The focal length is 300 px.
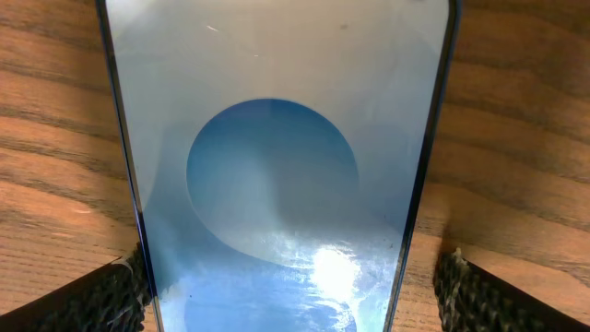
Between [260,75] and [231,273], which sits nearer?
[260,75]

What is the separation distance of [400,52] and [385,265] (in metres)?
0.06

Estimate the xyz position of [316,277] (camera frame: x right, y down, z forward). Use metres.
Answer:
(0.006, 0.033, 0.090)

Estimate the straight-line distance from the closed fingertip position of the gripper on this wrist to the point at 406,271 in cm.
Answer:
3.6

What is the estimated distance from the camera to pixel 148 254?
0.295ft

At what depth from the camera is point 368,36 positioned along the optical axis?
0.07 meters

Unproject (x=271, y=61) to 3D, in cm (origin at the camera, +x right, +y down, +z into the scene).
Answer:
(-0.6, -2.4, 6.8)

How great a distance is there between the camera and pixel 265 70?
68mm

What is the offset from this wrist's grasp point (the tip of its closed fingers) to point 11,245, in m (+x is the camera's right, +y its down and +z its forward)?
(-0.091, -0.008, 0.000)

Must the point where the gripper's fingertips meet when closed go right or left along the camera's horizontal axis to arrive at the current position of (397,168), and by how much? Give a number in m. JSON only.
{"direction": "right", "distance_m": 0.027}

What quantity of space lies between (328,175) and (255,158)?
0.063 feet

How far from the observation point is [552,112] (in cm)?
7.6

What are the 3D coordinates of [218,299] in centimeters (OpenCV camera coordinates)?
(-2.5, 4.2, 9.5)

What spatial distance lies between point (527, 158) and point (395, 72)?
4.6 cm

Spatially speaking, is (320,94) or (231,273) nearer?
(320,94)

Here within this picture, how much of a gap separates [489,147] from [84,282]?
0.356ft

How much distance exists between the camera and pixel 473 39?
70 millimetres

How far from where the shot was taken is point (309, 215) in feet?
0.27

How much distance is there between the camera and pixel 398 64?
0.07m

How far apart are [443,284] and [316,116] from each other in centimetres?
6.5

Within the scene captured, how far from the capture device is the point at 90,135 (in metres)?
0.08

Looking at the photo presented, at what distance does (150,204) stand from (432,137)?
7.8 centimetres

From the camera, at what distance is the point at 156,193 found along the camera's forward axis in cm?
8.1
